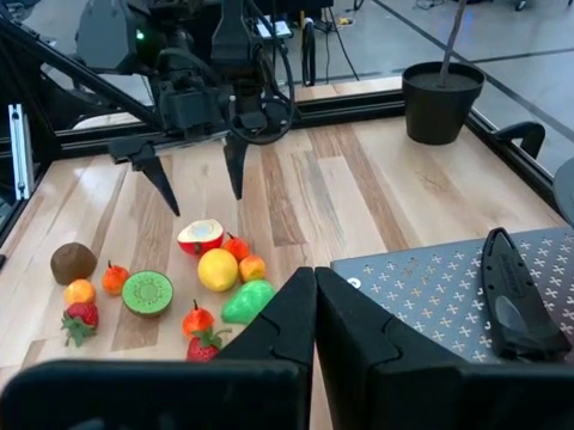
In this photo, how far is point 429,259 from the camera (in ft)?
0.880

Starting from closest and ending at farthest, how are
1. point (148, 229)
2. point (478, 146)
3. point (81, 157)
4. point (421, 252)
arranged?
point (421, 252) → point (148, 229) → point (478, 146) → point (81, 157)

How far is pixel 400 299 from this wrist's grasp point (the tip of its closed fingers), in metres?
0.154

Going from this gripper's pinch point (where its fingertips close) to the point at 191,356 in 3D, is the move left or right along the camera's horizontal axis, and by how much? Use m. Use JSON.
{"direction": "left", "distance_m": 0.094}

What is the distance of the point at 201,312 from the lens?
1.234 ft

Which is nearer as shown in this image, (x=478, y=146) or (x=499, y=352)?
(x=499, y=352)

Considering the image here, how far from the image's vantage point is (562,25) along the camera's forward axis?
3765mm

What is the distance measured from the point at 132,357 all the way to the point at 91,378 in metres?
0.406

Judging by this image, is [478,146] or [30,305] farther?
[478,146]

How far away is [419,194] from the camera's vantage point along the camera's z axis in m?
0.543

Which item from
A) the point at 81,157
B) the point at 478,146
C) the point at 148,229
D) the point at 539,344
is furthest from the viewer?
the point at 81,157

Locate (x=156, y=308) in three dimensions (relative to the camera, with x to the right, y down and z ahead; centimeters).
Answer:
(-13.2, 9.5, 38.7)

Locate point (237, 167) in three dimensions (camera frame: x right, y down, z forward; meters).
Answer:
(-0.060, -0.057, 0.466)

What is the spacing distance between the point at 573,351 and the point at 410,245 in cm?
25.9

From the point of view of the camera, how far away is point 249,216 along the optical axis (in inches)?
20.78

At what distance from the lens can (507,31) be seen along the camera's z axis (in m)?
3.725

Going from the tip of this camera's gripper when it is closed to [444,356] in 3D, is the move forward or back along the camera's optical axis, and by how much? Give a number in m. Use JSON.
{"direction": "back", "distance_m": 0.049}

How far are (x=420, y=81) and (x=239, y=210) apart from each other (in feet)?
1.154

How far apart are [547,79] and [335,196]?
310.9 cm

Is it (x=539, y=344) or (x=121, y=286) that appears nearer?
(x=539, y=344)

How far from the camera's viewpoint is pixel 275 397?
0.034m

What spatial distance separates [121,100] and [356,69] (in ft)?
9.596

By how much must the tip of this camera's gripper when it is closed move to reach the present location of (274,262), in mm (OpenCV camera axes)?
(-23, 37, 352)

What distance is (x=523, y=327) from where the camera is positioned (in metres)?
0.209

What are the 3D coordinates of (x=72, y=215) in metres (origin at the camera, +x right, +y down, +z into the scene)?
(-0.312, 0.001, 0.553)

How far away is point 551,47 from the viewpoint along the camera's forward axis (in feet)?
10.997

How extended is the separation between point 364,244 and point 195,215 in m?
0.232
